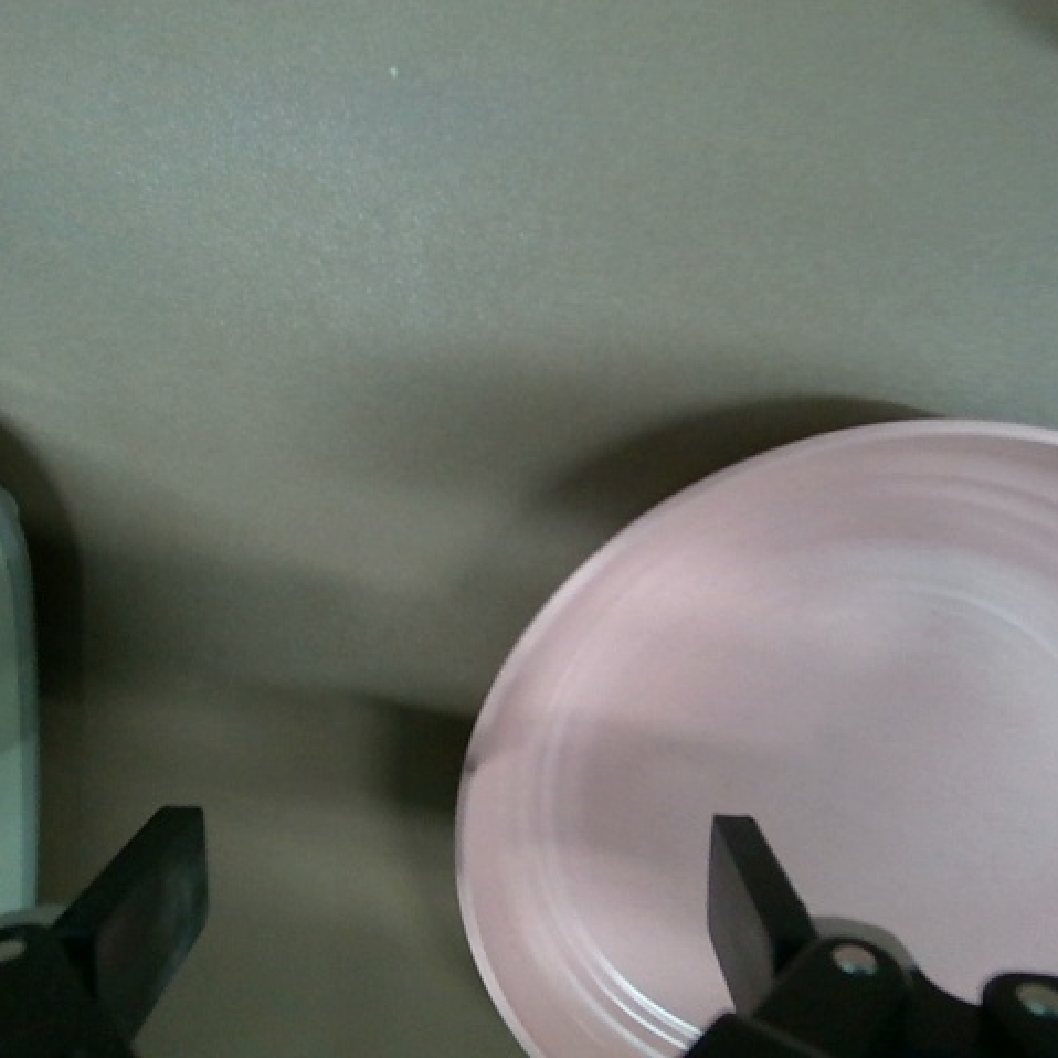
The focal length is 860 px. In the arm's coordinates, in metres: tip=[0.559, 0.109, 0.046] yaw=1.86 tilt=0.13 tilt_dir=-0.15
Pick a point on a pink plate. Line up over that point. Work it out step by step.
Pink plate: at (915, 643)
Spot straight below the gripper: (474, 783)
Error right in the picture ≈ 0.103 m
Error up in the picture ≈ 0.028 m
Picture right, in the arm's axes = (cos(yaw), sin(yaw)) = (cos(1.86), sin(1.86)) = (-0.285, 0.958)
Picture up, in the arm's axes = (-sin(yaw), cos(yaw)) = (-0.958, -0.285)
Move = error right · picture right + error up · picture up = 0.103 · (-0.285, 0.958) + 0.028 · (-0.958, -0.285) = (-0.056, 0.091) m
Target = tip + move = (0.559, 0.109) + (-0.056, 0.091) = (0.503, 0.200) m
Length of the move = √((-0.056)² + 0.091²) = 0.107 m
Lined up before moving (within 0.02 m)? 0.107 ≥ 0.02, so no
